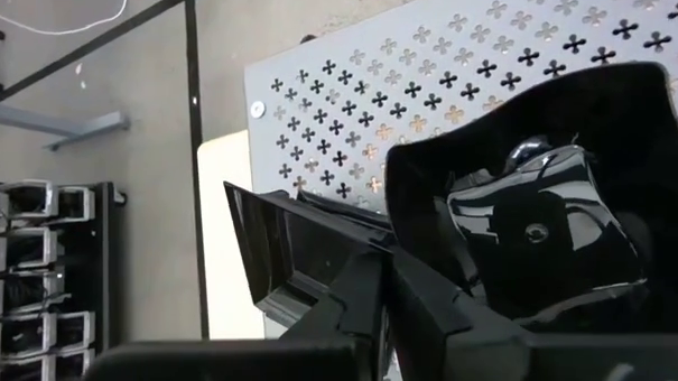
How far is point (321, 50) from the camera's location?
188mm

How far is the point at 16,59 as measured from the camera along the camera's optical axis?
87.95 inches

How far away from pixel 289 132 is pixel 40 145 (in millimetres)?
2372

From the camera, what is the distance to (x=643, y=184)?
12.6cm

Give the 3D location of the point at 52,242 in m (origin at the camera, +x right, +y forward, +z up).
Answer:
(-1.095, 1.381, -0.199)

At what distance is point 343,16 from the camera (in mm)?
1239

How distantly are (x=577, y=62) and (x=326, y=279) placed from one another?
0.127m

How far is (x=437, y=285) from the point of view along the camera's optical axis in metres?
0.077

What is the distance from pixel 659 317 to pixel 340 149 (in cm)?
13.9

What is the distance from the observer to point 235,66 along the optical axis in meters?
1.412

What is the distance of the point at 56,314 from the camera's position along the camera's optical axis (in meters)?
1.340

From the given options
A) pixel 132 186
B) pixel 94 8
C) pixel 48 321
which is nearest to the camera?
pixel 48 321

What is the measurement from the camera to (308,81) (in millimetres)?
189

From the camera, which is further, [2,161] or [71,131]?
[2,161]

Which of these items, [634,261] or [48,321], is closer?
[634,261]

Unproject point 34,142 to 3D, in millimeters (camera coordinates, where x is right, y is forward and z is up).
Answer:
(-1664, 1984, 260)

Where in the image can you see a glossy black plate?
(554, 214)

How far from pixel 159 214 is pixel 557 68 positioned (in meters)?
1.572
